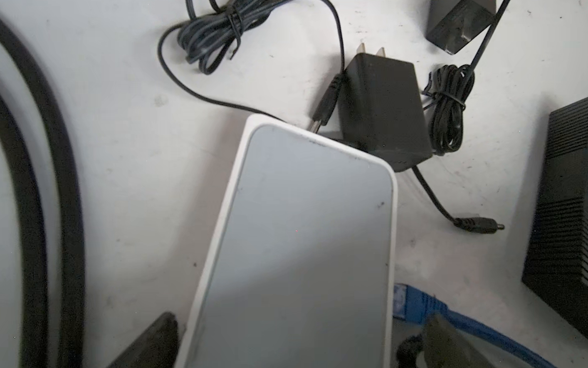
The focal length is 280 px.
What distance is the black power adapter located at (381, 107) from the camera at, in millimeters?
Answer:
126 millimeters.
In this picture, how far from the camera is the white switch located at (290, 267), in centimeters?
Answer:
9.7 centimeters.
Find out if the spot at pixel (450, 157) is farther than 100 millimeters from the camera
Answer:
Yes.
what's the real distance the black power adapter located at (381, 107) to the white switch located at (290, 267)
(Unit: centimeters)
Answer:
7.8 centimeters.
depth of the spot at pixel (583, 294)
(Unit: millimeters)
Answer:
142 millimeters.
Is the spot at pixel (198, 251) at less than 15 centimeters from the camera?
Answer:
Yes.
